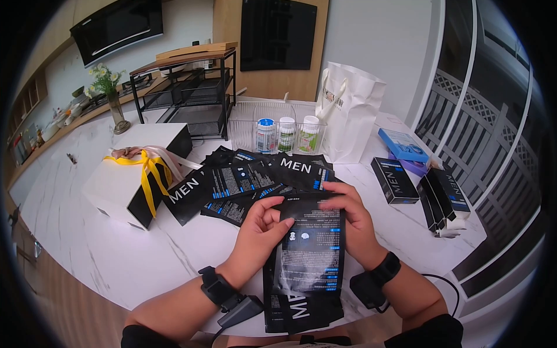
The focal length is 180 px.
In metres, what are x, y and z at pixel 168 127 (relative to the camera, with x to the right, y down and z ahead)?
(-0.301, -0.126, 0.416)

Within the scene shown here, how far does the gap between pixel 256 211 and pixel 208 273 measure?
0.118 meters

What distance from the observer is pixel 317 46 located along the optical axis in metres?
1.224

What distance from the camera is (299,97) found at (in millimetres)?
1525

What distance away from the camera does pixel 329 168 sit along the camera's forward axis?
0.467m

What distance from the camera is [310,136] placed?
1.544 feet

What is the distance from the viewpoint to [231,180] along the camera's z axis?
0.392 m

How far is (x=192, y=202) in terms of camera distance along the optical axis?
0.354 metres

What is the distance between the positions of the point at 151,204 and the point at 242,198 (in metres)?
0.194

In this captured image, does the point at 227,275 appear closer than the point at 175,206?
Yes

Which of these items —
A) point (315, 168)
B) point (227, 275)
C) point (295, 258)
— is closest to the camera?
point (227, 275)

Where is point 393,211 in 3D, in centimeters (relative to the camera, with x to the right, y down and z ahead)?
(29.3, 9.7, 38.5)

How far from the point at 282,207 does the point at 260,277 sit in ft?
0.411

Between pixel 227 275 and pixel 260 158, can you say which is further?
pixel 260 158

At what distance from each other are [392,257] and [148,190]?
44.7 cm

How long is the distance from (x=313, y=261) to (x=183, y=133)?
43.1cm

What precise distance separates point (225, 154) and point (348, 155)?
34.0 cm

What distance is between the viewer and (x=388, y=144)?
1.815 ft

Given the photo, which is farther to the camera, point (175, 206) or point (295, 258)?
point (175, 206)

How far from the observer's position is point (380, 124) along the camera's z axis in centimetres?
77.5

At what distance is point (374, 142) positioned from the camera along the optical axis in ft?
2.025

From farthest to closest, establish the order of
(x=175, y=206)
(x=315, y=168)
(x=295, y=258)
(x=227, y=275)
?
(x=315, y=168), (x=175, y=206), (x=295, y=258), (x=227, y=275)

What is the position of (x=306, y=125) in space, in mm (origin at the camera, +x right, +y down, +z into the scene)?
(79, -135, 485)
